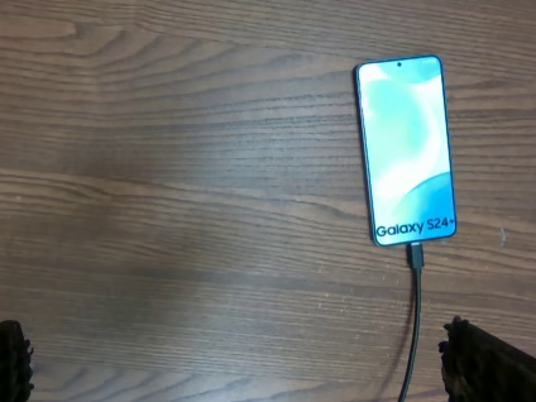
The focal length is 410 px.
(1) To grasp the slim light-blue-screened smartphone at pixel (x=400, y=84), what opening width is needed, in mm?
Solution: Approx. 74 mm.
